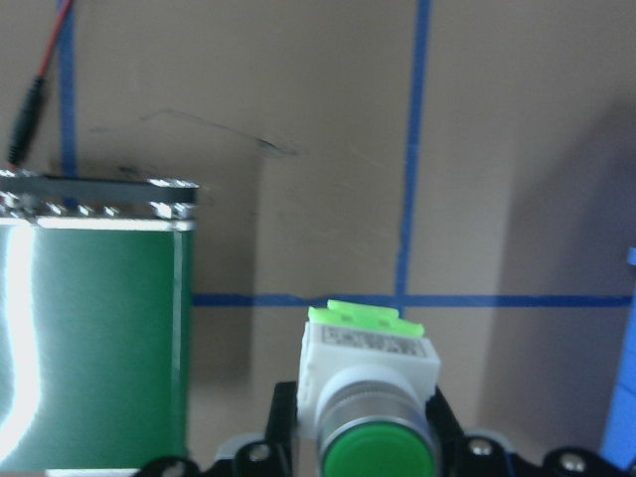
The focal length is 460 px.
Operator: Would you say the spot at pixel x=439, y=265 is behind the spot at pixel x=337, y=418, depth-wise, from the camera's view?
Robot: yes
